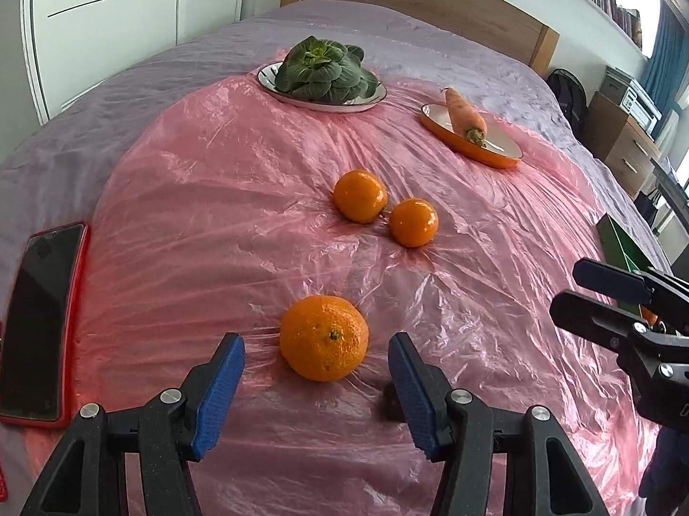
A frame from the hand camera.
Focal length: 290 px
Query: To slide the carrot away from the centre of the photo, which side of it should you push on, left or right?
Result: left
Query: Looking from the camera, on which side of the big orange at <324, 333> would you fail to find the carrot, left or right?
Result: left
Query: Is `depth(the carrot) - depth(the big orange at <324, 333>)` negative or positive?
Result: positive
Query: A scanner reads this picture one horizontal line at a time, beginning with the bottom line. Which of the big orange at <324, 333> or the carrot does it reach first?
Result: the big orange
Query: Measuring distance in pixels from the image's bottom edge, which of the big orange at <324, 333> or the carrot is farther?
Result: the carrot
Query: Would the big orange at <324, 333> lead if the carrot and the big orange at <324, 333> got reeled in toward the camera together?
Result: yes
